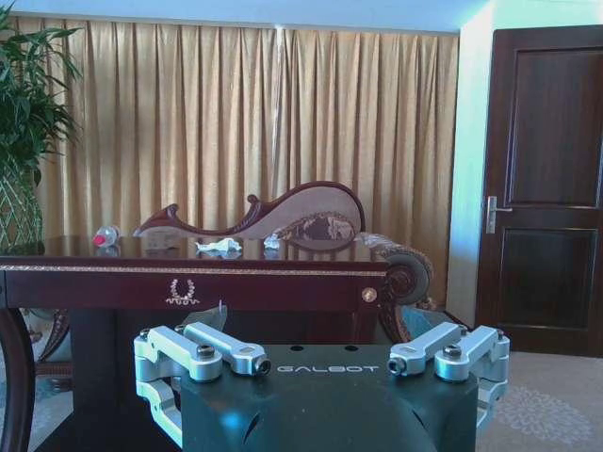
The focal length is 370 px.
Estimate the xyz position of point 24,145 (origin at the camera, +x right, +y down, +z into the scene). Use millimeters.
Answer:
(-1767, -536, 2360)

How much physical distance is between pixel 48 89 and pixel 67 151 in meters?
0.479

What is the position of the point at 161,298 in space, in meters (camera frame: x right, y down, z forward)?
(-0.390, 0.203, 1.052)

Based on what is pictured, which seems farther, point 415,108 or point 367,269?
point 415,108

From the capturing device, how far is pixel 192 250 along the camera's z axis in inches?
46.43

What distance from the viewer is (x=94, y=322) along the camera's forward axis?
4.766ft

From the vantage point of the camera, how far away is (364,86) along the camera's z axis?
3139 millimetres

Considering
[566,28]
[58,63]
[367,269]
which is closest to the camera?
[367,269]

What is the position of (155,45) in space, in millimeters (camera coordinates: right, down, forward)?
(-1160, -1496, 2988)

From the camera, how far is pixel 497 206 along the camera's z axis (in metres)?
2.311

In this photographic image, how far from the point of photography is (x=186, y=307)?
1.058 meters

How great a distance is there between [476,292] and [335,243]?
4.898 feet

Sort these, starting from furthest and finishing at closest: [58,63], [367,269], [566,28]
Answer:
[58,63] > [566,28] > [367,269]

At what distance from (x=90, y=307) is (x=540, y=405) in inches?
78.96

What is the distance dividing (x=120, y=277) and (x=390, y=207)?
2574 mm

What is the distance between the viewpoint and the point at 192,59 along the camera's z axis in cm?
301.6

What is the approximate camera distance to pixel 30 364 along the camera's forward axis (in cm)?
112.1

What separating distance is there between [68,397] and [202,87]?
7.870ft

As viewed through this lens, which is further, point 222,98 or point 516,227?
point 222,98

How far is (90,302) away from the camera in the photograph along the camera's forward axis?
1032mm

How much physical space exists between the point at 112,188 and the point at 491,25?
119.76 inches

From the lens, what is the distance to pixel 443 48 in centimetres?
313.4

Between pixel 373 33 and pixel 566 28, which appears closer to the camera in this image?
pixel 566 28
